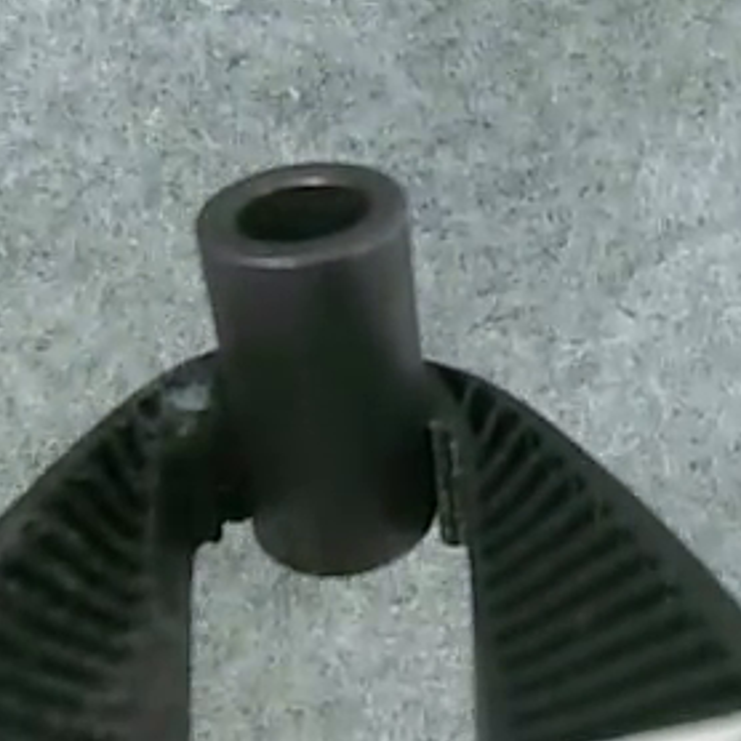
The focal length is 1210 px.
Query: What is the longest dimension of the black sleeve?
Options: 7.0 cm | 11.3 cm | 2.7 cm | 4.4 cm
Result: 4.4 cm
Query: Where along the depth axis is the black sleeve, counting from the camera?
Options: 5.0 cm | 17.2 cm | 7.6 cm | 11.4 cm
Result: 11.4 cm
